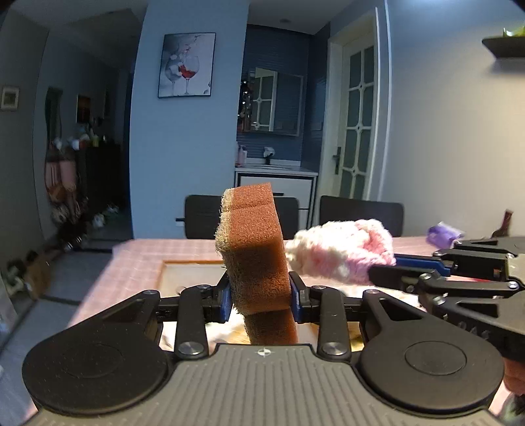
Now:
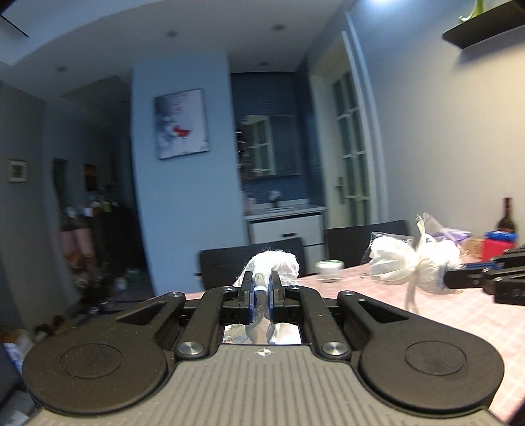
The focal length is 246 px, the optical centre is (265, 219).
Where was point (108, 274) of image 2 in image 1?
[87, 210]
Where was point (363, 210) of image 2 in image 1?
[355, 184]
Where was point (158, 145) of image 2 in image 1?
[159, 83]
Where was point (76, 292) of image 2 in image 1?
[54, 226]
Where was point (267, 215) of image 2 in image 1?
[258, 170]
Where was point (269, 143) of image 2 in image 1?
[272, 100]
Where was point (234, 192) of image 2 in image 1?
[229, 142]
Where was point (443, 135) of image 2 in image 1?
[457, 133]
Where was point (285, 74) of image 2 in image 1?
[304, 35]
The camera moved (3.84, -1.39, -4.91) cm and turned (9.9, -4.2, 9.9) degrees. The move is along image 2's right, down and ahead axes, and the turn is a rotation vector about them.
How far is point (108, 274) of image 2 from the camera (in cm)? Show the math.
Match in image 1: (87, 210)
Lens distortion: too large to triangulate
Estimated depth ≈ 242.2 cm
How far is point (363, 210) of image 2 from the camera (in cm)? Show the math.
Match in image 1: (355, 184)
Lens distortion: too large to triangulate
Estimated depth ≈ 179.6 cm
